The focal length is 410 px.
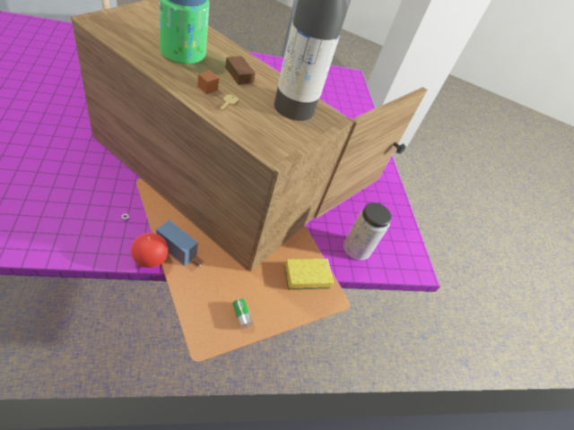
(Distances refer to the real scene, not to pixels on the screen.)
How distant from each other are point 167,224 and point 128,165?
8.83 inches

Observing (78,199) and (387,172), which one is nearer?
(78,199)

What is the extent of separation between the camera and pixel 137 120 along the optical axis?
80.4 centimetres

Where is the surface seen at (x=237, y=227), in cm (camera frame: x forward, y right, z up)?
(77.2, -9.5, -2.5)

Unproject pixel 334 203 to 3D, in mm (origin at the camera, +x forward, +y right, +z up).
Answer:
(986, 117, 27)

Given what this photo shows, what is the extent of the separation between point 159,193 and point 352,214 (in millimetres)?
460

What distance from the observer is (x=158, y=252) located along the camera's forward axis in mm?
755

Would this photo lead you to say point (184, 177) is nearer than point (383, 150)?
Yes

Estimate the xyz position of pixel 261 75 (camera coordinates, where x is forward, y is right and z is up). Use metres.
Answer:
(0.785, -0.049, 0.270)

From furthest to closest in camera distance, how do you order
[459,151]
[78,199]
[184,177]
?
[459,151] > [78,199] > [184,177]

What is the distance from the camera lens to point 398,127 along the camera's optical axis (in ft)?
3.058

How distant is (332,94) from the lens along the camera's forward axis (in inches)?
52.87

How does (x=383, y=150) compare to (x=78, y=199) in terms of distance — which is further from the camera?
(x=383, y=150)

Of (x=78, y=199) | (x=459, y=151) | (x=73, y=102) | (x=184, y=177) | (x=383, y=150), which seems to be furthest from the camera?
(x=459, y=151)

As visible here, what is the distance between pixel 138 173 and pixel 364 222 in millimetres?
517

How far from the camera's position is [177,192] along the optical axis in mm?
852

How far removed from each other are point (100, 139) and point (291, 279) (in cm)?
56.5

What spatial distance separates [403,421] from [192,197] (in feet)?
1.931

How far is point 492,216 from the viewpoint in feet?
7.071

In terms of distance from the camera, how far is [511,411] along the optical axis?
0.371 metres

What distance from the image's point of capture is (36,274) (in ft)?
2.471

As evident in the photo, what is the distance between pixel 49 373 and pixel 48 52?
0.946m

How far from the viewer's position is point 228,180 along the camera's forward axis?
0.711 m
